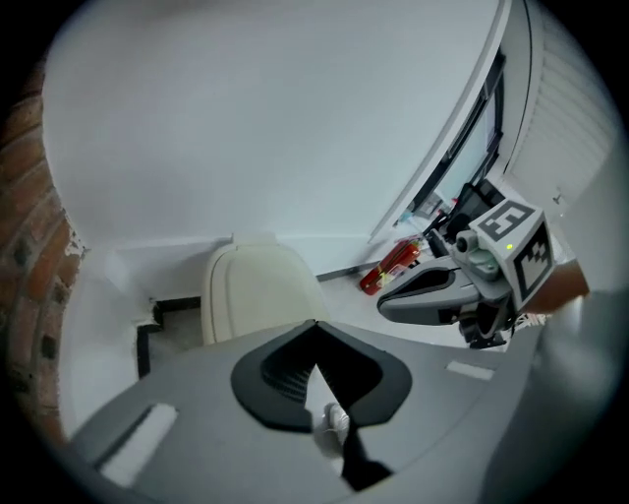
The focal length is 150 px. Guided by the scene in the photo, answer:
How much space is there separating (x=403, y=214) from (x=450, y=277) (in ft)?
2.529

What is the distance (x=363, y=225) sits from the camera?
0.631 meters

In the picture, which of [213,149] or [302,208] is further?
[302,208]

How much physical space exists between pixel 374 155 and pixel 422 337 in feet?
3.762

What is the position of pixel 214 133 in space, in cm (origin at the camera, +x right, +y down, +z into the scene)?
(-18.1, -21.1, 19.8)

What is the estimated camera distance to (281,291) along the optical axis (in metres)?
0.252

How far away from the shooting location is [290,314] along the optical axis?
0.758 feet

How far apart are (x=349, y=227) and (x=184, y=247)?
0.564 meters

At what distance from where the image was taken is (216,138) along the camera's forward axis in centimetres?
20.6

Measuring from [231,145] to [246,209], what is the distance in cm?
15.3

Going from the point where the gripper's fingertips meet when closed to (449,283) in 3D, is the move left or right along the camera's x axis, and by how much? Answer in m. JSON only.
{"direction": "right", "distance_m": 0.126}

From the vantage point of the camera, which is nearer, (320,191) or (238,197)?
(238,197)

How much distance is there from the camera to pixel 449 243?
1.103 meters

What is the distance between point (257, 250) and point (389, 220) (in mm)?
613

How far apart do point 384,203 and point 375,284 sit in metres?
0.487

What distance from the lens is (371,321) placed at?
776 mm

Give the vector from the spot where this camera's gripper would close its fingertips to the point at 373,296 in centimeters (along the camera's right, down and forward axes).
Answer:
(38.1, 25.7, 79.3)

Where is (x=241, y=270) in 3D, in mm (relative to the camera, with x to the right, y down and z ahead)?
(-130, 38, 249)

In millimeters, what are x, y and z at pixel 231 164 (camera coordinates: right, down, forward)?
(-169, -172, 256)

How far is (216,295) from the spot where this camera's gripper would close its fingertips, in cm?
18.5

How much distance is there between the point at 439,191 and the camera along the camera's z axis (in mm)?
1697

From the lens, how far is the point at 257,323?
201mm

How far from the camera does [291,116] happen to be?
23.6cm

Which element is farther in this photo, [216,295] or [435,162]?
[435,162]

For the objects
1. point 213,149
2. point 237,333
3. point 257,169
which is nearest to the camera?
point 237,333

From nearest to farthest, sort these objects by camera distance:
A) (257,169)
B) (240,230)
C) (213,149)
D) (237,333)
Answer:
(237,333), (213,149), (257,169), (240,230)

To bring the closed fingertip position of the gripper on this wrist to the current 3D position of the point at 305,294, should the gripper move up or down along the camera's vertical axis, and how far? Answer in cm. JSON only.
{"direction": "down", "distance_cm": 3.1}
